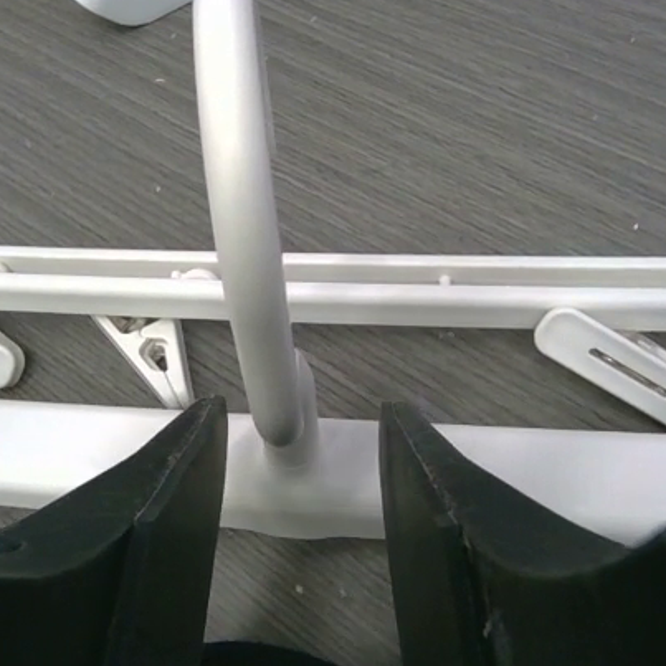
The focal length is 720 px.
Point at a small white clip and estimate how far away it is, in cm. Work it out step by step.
Location: (615, 359)
Endpoints: (614, 396), (647, 338)
Apparent size = sqrt((647 - 614)**2 + (396 - 338)**2) = 67 px
Real size ~ 1.8 cm
Depth = focal length * real size / apparent size = 720 * 1.8 / 67 = 19.3 cm
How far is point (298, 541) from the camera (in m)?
0.196
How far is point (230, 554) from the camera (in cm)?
19.7
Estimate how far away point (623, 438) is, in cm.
16.0
